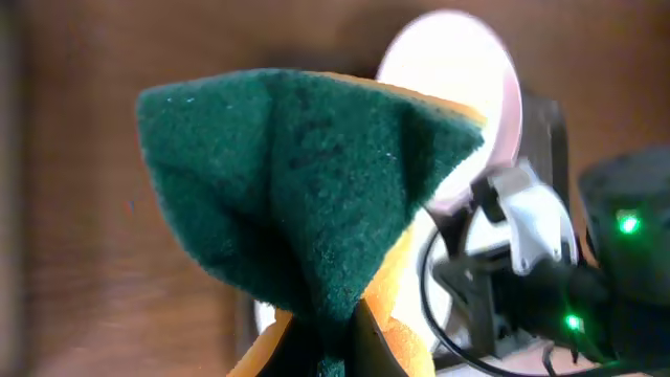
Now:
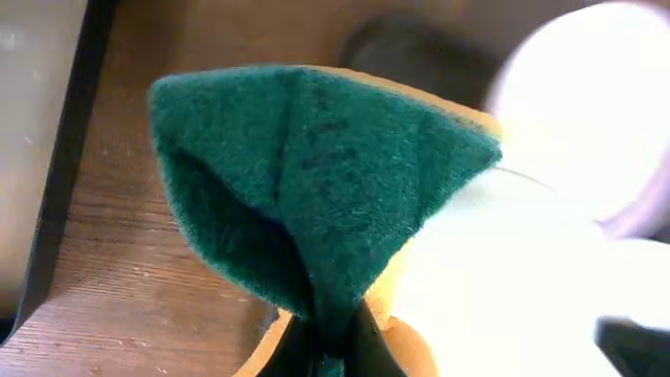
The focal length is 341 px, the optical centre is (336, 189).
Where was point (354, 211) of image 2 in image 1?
moved
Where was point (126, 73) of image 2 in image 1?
[56, 160]
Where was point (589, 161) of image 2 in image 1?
hidden
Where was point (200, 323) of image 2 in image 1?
[180, 351]
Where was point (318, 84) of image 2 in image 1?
moved
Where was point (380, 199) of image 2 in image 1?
moved
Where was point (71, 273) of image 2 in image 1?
[49, 347]
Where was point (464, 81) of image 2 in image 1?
hidden
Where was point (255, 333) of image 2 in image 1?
[230, 345]
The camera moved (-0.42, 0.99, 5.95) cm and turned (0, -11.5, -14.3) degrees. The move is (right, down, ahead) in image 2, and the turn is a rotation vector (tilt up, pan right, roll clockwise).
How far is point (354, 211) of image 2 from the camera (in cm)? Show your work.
In image 1: it moved, so can't triangulate
Estimated depth ≈ 7.5 cm
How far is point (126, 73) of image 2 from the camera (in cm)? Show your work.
In image 1: (56, 160)
Lens distortion: small
With the camera's turn undone = (56, 160) rotated by (0, 11.5, 14.3) degrees = (168, 112)
Disparity in x = 168 - 126 = 42 px
Pixels from centre = 168 - 336 = -168 px
Depth = (focal length · move right - pixels from centre · move ahead) / disparity = (341 · (-0.42) - (-168) · 5.95) / 42 = (-143.22 - (-999.6)) / 42 = 856.38 / 42 = 20.4 cm
